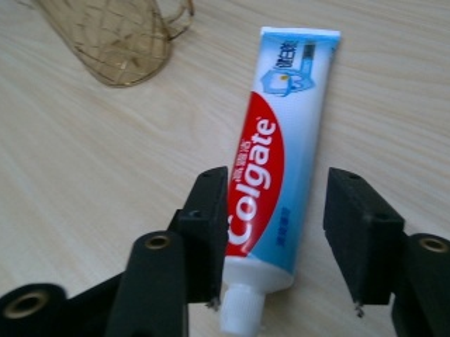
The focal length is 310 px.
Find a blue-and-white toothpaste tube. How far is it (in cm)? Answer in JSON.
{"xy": [269, 186], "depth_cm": 14.9}
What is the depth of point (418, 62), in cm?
20.5
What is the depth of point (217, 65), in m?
0.24
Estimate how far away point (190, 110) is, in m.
0.22
